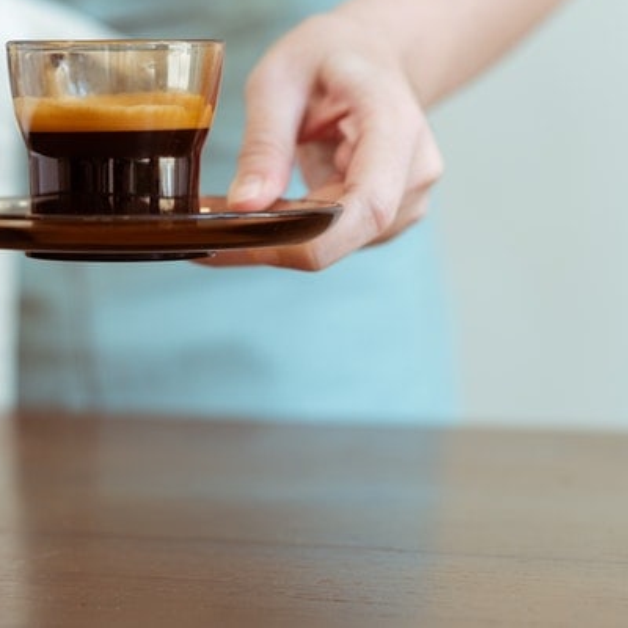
Prompt: Is the breadth of the glass espresso cup @ x=115, y=121 smaller than 100 millimeters?
Response: yes

Prompt: How far off is the glass espresso cup @ x=115, y=121 from whoever took this picture (millimetres)?
Response: 868 millimeters

